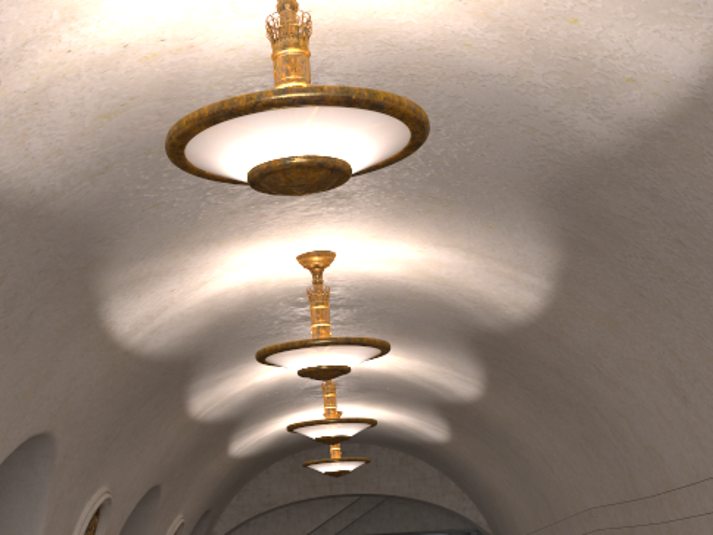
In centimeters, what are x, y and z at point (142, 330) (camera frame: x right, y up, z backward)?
(-167, -49, -1008)

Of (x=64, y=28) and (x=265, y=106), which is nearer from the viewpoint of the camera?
(x=265, y=106)

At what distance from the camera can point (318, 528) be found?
990 inches

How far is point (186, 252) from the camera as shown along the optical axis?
8869mm

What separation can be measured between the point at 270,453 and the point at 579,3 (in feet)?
56.7

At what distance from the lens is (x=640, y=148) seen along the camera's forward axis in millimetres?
6479

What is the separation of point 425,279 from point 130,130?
174 inches

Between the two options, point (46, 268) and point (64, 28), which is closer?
point (64, 28)

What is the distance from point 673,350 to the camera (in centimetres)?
869

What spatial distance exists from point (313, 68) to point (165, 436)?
8.60 m

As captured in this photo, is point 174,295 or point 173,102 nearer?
point 173,102

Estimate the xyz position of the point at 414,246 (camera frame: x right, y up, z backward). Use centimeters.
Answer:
(41, 14, -960)

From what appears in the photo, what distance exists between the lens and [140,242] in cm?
818

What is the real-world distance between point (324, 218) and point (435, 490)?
50.8 ft

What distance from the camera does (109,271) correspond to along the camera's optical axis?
27.3 feet

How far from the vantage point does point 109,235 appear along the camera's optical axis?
7738 mm

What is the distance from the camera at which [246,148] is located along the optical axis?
480 cm

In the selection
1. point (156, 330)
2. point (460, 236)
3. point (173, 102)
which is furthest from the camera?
point (156, 330)

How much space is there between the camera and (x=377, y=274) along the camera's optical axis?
10.6m

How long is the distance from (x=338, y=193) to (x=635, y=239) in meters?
1.88

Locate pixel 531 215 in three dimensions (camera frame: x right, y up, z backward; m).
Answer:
(1.05, 0.31, -8.15)

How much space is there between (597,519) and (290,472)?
10.5m

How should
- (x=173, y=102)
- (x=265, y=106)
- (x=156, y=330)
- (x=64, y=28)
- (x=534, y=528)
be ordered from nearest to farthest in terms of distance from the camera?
(x=265, y=106), (x=64, y=28), (x=173, y=102), (x=156, y=330), (x=534, y=528)
